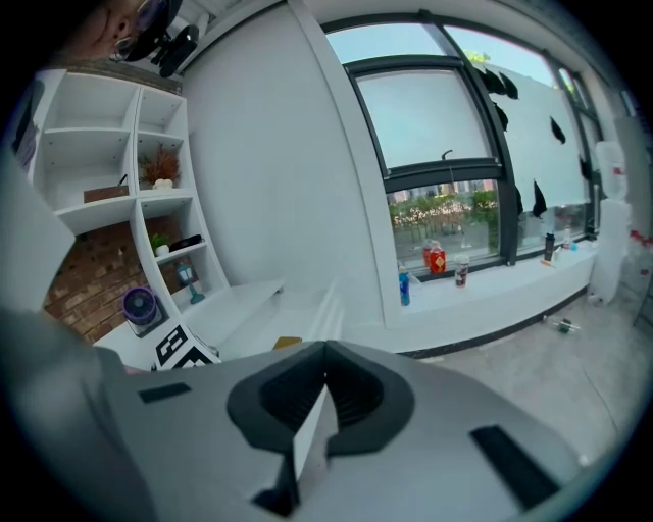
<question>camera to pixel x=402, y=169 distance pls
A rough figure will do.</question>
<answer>Roughly 29 inches.</answer>
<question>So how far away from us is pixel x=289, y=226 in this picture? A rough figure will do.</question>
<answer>27 inches from the camera.</answer>
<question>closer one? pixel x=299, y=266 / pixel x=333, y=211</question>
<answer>It's pixel x=333, y=211.</answer>
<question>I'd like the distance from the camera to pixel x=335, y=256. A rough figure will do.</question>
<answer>Around 27 inches.</answer>
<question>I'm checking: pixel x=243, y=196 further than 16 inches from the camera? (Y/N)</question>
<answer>Y</answer>
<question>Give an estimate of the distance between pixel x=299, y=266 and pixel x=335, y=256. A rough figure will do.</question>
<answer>My estimate is 7 inches.</answer>
